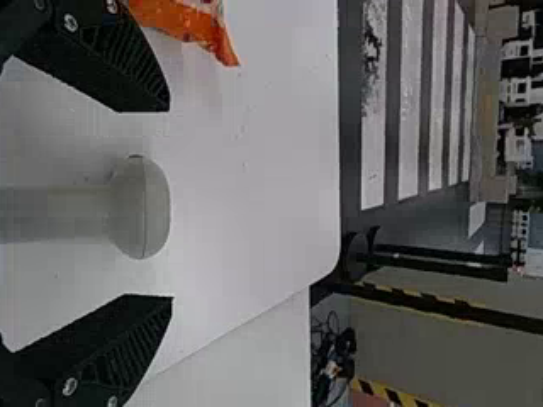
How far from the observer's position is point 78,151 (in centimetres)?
26.9

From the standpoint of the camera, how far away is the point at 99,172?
28.1cm

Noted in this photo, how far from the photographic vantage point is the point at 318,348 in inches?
80.56

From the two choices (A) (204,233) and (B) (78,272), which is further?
(A) (204,233)

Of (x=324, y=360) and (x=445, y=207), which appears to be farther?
(x=445, y=207)

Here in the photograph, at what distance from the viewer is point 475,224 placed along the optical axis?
6.552 m

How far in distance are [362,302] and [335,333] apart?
0.905 feet

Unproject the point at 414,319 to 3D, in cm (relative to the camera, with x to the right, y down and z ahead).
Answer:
(85.1, 69.1, 211.5)

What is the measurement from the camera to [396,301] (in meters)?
1.380

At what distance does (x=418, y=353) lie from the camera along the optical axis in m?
2.103

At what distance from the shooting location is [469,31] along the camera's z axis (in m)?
4.943

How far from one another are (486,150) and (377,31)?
190.06 inches

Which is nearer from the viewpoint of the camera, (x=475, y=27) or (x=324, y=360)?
(x=324, y=360)

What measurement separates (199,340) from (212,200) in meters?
0.136

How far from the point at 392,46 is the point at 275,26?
2633mm

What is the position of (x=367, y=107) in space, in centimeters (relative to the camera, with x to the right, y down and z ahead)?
(64.4, -64.2, 241.7)

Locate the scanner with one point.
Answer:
[143, 209]

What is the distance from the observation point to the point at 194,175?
34.8cm
